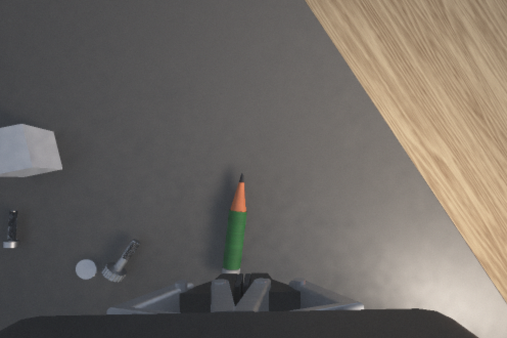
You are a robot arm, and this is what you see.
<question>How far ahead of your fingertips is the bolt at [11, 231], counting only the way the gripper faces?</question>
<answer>About 11.9 cm, forward only.</answer>
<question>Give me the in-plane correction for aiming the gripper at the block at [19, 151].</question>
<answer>Roughly 18.2 cm left and 7.8 cm up.</answer>
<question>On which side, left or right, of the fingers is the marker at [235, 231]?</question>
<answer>Left, I think.</answer>
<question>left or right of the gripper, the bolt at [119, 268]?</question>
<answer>From what I can see, left.</answer>
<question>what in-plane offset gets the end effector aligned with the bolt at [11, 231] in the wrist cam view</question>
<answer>Move 21.4 cm left and 1.0 cm up to align with the bolt at [11, 231].</answer>
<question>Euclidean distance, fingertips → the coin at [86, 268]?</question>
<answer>That's about 20.2 cm.</answer>
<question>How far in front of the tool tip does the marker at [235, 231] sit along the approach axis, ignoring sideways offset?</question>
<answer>11.9 cm ahead.</answer>
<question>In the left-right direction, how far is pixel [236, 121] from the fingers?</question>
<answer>About 1.7 cm left, I think.</answer>
